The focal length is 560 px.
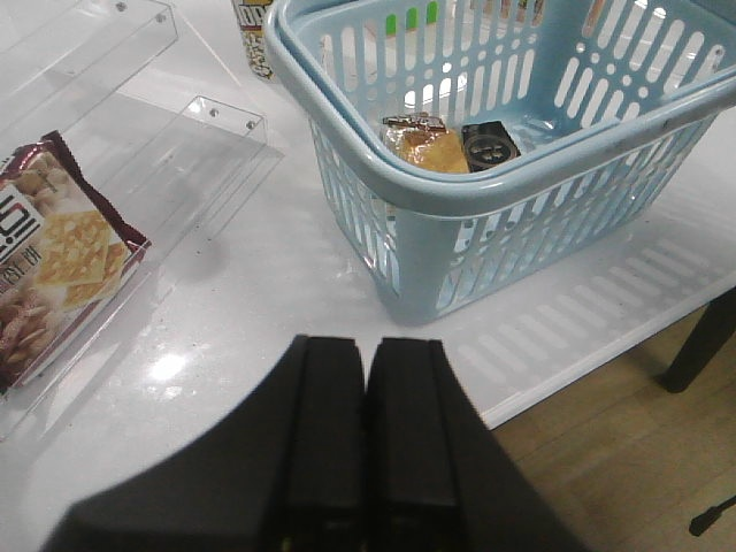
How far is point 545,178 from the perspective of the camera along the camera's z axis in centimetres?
29.8

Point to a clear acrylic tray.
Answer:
(219,150)

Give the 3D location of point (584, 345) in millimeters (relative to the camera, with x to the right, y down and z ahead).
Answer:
(167, 73, 438)

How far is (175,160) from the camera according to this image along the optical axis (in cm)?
56.5

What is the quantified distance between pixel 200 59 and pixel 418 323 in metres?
0.43

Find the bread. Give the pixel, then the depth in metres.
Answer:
(424, 145), 0.483 metres

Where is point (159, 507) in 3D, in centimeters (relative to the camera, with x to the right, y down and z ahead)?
(-2.3, 2.9, 6.3)

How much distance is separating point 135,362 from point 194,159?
8.81 inches

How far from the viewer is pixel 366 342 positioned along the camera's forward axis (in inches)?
17.30

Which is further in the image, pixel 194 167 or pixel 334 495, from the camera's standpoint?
pixel 194 167

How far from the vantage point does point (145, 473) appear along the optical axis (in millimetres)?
69

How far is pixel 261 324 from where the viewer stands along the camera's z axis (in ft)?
1.47

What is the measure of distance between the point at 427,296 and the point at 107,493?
0.35 meters

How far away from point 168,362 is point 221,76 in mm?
362

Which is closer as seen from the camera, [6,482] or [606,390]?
[6,482]

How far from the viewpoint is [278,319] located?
1.482 ft

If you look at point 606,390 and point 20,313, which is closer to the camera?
point 20,313

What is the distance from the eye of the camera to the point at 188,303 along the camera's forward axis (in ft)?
1.51

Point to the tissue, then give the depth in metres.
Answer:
[489, 145], 0.529 metres

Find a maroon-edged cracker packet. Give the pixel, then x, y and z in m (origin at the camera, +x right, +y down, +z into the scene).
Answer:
(58, 259), at (-0.220, 0.006, 0.402)

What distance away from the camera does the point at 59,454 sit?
1.265 feet
